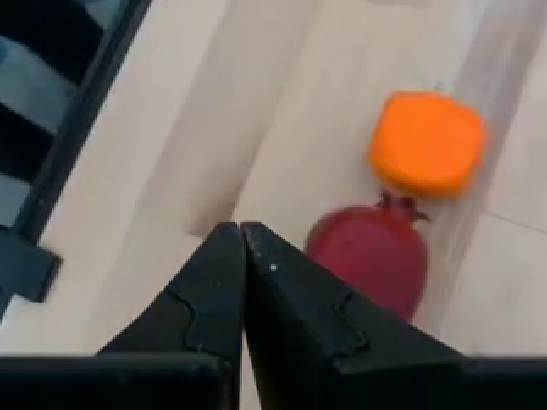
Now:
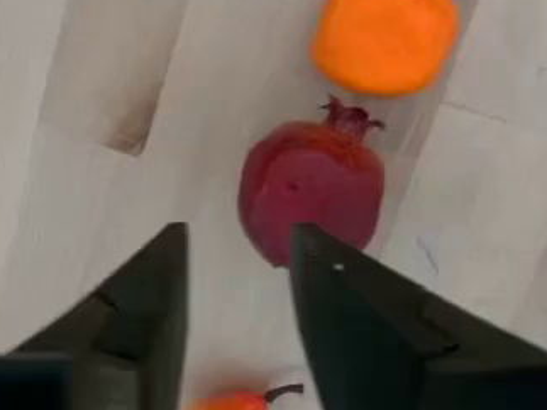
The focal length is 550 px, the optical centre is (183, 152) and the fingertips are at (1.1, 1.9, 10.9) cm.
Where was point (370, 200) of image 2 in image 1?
[415, 266]
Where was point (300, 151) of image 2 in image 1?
[354, 221]
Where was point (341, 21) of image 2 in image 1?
[392, 128]
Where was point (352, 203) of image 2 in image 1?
[397, 265]
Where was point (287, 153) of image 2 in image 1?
[344, 222]
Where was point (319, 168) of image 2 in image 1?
[369, 232]
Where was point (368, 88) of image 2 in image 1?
[416, 182]
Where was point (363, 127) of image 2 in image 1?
[412, 215]
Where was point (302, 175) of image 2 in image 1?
[355, 236]
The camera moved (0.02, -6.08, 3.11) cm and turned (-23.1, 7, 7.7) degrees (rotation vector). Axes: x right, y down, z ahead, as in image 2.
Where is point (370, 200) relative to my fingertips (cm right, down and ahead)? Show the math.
In image 1: (415, 266)
Lens distortion: small
Without the rotation = (415, 266) rotated by (23.1, -7, -7.7) degrees = (338, 15)
Shift in y = 15 - 200 = -185 px
Pixels from centre = 15 - 152 = -137 px
Depth = (focal length * move down - pixels from centre * move ahead) / shift = (550 * (-6.08) - (-137) * 3.11) / (-185) = (-3344 - (-426.07)) / (-185) = -2917.93 / (-185) = 15.8 cm
Right of the camera = (x - centre x) * depth / focal length = (370 - 183) * 15.8 / 550 = 5.4 cm
Down from the camera = (y - centre y) * depth / focal length = (200 - 152) * 15.8 / 550 = 1.4 cm
Offset = (right, down, depth) - fingertips = (5.4, 1.4, 15.8) - (1.1, 1.9, 10.9) = (4.3, -0.5, 4.9) cm
Between the fingers? no
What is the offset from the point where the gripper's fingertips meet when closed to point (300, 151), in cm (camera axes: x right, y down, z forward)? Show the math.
In image 1: (354, 221)
Lens distortion: small
Without the rotation = (354, 221) rotated by (23.1, -7, -7.7) degrees = (280, -23)
Shift in y = -23 - 151 = -174 px
Pixels from centre = -23 - 152 = -175 px
Depth = (focal length * move down - pixels from centre * move ahead) / shift = (550 * (-6.08) - (-175) * 3.11) / (-174) = (-3344 - (-544.25)) / (-174) = -2799.75 / (-174) = 16.1 cm
Right of the camera = (x - centre x) * depth / focal length = (300 - 183) * 16.1 / 550 = 3.4 cm
Down from the camera = (y - centre y) * depth / focal length = (151 - 152) * 16.1 / 550 = 0.0 cm
Offset = (right, down, depth) - fingertips = (3.4, 0.0, 16.1) - (1.1, 1.9, 10.9) = (2.3, -1.9, 5.2) cm
Between the fingers? no
